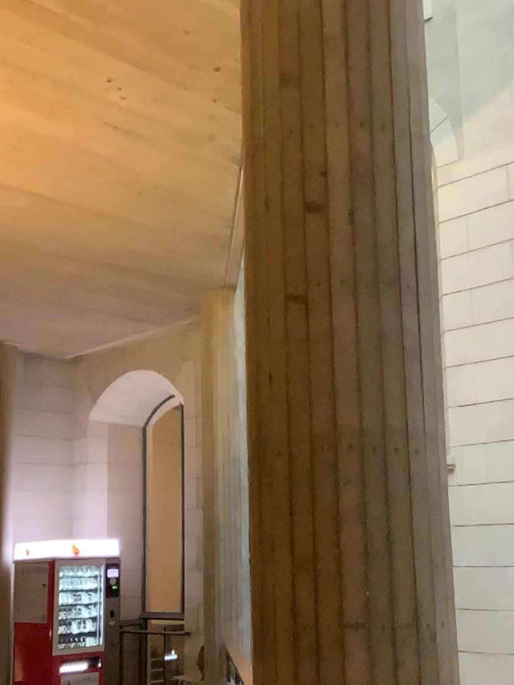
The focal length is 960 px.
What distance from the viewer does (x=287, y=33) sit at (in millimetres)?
2698

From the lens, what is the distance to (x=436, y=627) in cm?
235

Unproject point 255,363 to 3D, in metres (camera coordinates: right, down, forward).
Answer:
(0.00, 0.06, 2.55)

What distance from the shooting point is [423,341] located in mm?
2500

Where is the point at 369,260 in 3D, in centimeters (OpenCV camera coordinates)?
(29, -21, 247)

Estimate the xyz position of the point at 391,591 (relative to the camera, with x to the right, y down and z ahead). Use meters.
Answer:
(0.32, 0.60, 2.29)

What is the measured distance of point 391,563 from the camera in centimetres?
231

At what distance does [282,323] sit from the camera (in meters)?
2.52

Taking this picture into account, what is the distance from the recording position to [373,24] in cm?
264

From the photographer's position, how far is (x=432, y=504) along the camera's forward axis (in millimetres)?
2433

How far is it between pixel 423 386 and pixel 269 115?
2.88 feet

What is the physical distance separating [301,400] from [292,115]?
781mm

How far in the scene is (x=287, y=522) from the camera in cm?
240

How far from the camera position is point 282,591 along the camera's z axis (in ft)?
7.76
